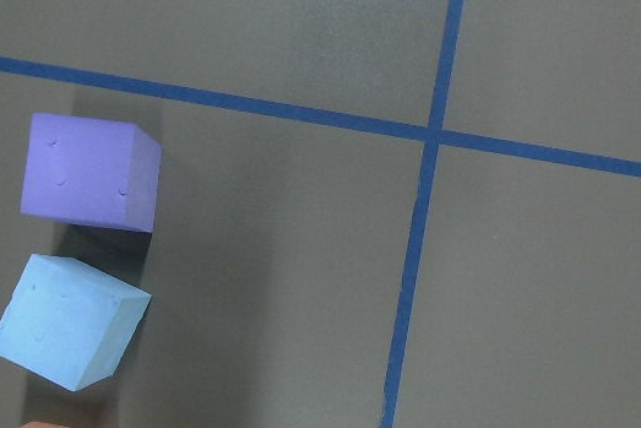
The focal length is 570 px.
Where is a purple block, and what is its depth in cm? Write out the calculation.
Position in the image: (91, 172)
Opposite edges: (27, 164), (157, 179)
Apparent size = √((157 - 27)² + (179 - 164)²) = 131 px
True size ≈ 7.9 cm
Depth = focal length · true size / apparent size = 570 · 7.9 / 131 = 34.4 cm
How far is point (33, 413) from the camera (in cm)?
38.7
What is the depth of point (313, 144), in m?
0.39
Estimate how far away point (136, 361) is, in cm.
38.9
